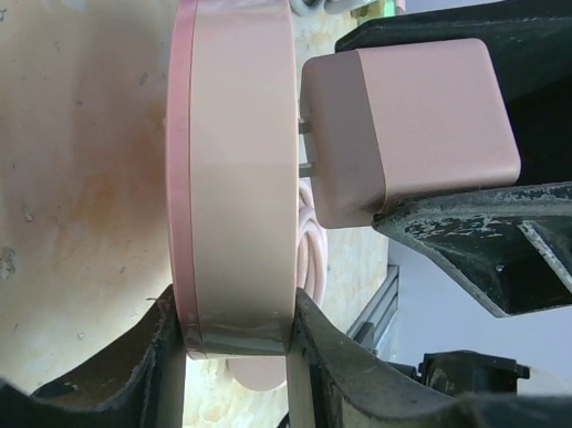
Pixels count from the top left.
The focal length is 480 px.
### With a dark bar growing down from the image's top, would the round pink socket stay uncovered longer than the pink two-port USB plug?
yes

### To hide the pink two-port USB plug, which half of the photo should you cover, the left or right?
right

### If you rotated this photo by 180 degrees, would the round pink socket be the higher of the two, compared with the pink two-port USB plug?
yes

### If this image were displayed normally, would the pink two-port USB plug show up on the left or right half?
right

